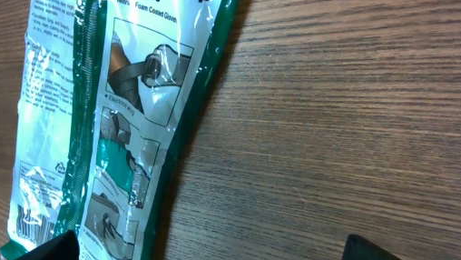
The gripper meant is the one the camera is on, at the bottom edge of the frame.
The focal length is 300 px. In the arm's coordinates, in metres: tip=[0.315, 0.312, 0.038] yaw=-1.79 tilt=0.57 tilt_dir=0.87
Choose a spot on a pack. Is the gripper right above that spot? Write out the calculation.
Pack: at (127, 33)
Where the gripper would land: (262, 199)
Offset right in the image ≈ -0.067 m
Offset up in the image ≈ 0.077 m
Image right, in the arm's axes = (cos(yaw), sin(yaw)) = (cos(-1.79), sin(-1.79)) = (-0.217, -0.976)
Image up, in the arm's axes = (-sin(yaw), cos(yaw)) = (0.976, -0.217)
Move = offset right * image right + offset up * image up = -0.067 * (-0.217, -0.976) + 0.077 * (0.976, -0.217) = (0.090, 0.049) m
Target = tip + move = (0.315, 0.312) + (0.090, 0.049) = (0.405, 0.361) m
Length of the move = sqrt(0.090^2 + 0.049^2) = 0.102 m
Lined up (within 0.02 m)? 0.102 >= 0.02, so no
